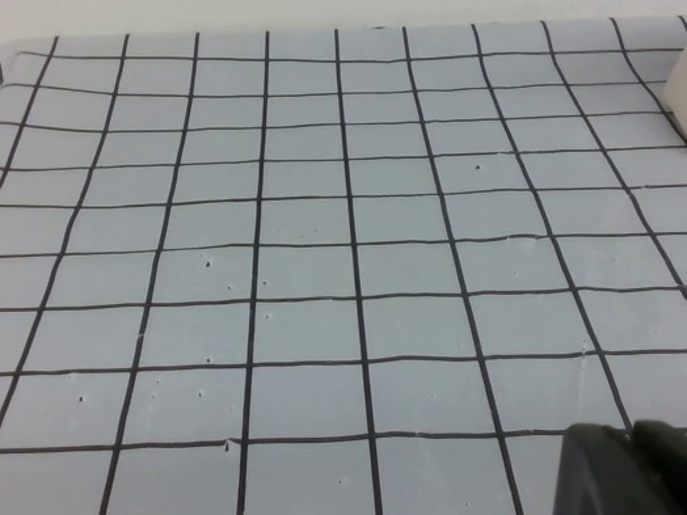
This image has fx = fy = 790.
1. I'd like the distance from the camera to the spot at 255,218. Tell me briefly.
The range from the camera to the spot at 255,218 is 16.3 inches.
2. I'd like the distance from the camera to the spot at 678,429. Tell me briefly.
The range from the camera to the spot at 678,429 is 12.1 inches.
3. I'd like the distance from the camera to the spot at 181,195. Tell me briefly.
The range from the camera to the spot at 181,195 is 16.9 inches.
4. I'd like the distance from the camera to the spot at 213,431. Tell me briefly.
The range from the camera to the spot at 213,431 is 12.0 inches.
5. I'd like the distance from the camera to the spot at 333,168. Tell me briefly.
The range from the camera to the spot at 333,168 is 17.7 inches.
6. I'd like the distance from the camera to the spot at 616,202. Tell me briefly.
The range from the camera to the spot at 616,202 is 16.5 inches.
